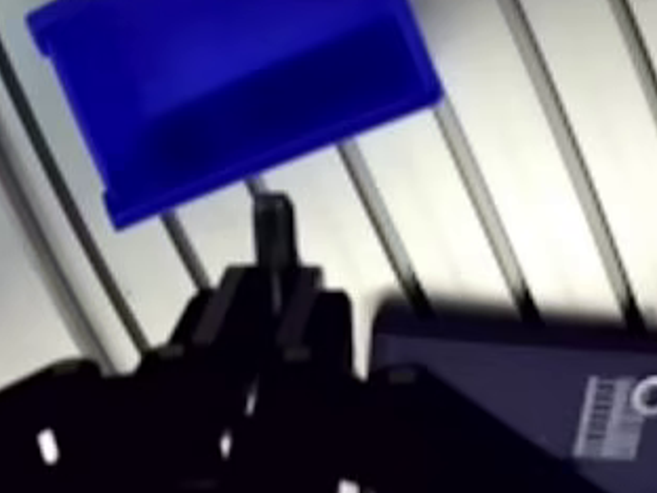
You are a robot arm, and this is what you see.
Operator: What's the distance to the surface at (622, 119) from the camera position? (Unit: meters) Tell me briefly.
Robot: Depth: 0.373 m.
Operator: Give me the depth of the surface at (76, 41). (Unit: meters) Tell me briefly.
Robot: Approximately 0.368 m.
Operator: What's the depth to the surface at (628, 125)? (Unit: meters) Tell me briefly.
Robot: Looks like 0.374 m.
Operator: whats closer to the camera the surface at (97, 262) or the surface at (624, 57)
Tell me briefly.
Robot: The surface at (624, 57) is closer.
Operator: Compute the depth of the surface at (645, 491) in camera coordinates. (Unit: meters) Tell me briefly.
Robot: Estimated at 0.426 m.
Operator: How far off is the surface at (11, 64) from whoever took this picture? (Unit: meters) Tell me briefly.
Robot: Roughly 0.406 m.
